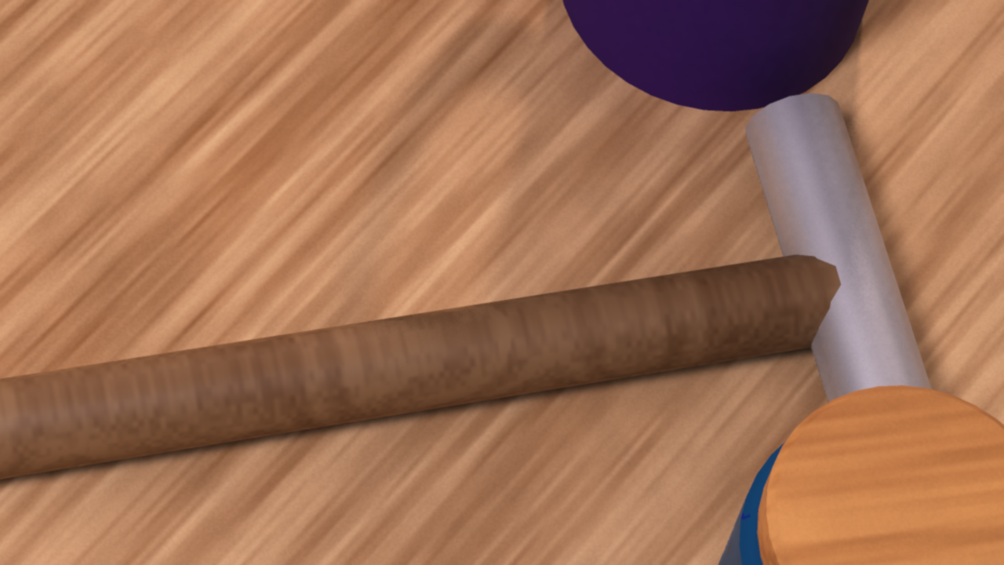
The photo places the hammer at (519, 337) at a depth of 812 mm.
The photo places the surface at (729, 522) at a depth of 821 mm.
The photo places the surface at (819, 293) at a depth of 828 mm.
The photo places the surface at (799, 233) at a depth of 840 mm.
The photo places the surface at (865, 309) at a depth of 825 mm.
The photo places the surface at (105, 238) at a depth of 841 mm.
